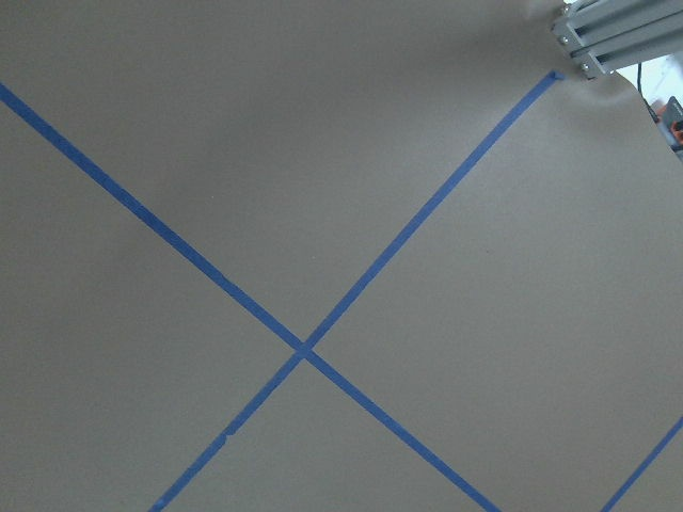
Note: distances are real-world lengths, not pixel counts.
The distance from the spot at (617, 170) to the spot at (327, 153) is 298 millimetres.
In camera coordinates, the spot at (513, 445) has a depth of 514 millimetres.
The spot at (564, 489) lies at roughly 536 millimetres from the camera.
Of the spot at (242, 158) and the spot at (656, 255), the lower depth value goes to the spot at (242, 158).
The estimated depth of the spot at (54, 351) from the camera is 403 millimetres.
